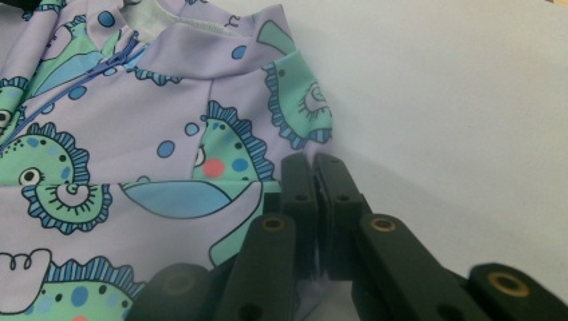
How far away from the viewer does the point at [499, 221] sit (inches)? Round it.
About 4 inches.

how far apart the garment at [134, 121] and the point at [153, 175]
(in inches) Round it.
About 1 inch.

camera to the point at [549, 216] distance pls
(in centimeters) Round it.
About 10 centimeters.

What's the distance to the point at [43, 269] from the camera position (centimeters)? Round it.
About 9 centimeters.

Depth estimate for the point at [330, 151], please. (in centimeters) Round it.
About 10 centimeters.

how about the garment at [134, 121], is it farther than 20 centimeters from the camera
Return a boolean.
False

